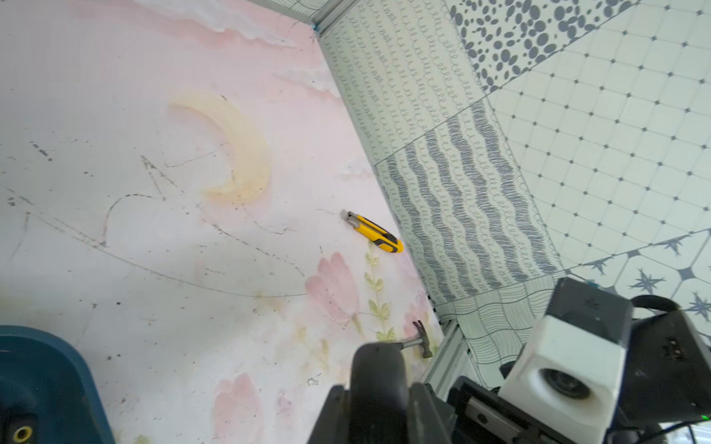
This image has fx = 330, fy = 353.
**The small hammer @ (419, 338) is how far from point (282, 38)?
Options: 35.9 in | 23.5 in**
23.5 in

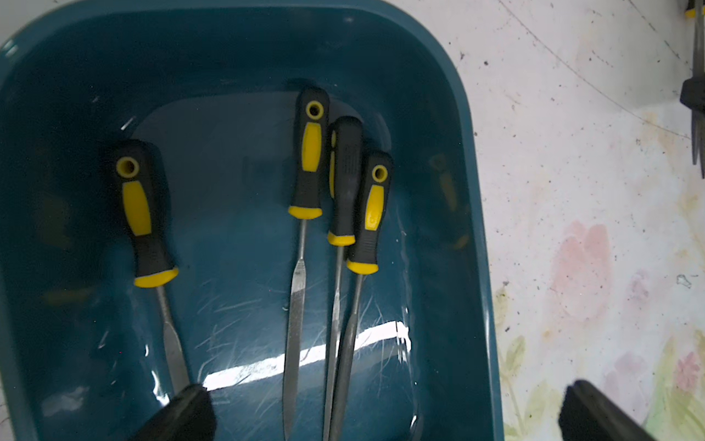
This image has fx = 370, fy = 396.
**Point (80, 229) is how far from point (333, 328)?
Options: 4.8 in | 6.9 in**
4.8 in

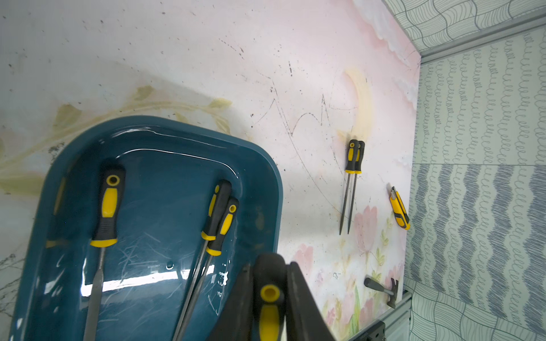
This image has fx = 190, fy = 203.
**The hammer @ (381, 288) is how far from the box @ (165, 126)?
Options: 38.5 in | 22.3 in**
22.3 in

